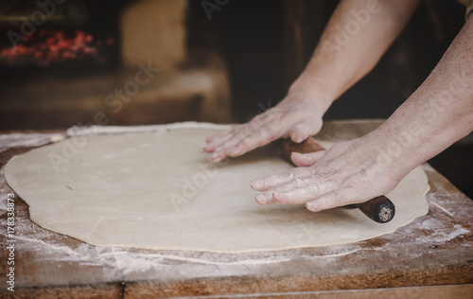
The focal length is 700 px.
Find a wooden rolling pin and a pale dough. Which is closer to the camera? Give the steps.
Wooden rolling pin: at (368, 207), depth ≈ 83.7 cm
Pale dough: at (181, 197), depth ≈ 93.4 cm
Depths: 83.7 < 93.4
Closer: wooden rolling pin
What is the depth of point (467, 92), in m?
0.829
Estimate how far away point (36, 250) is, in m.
0.806
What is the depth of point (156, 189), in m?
0.961
